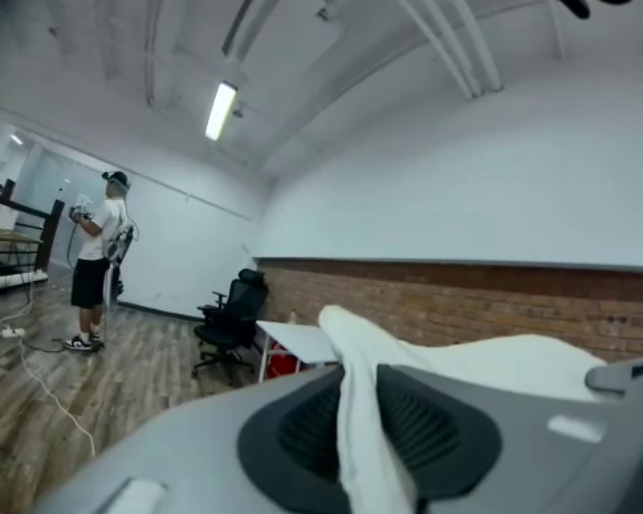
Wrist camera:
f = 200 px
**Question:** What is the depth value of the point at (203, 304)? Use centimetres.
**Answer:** Roughly 342.3 cm from the viewpoint.

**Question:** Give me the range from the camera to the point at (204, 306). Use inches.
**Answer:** It's about 90.6 in away.

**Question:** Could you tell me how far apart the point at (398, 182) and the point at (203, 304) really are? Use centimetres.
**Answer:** It's about 368.0 cm.

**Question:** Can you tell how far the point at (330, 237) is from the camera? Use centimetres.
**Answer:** Depth: 194.2 cm.

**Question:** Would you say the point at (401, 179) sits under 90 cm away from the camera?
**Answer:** no

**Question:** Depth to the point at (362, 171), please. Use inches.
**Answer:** The point at (362, 171) sits about 73.5 in away.

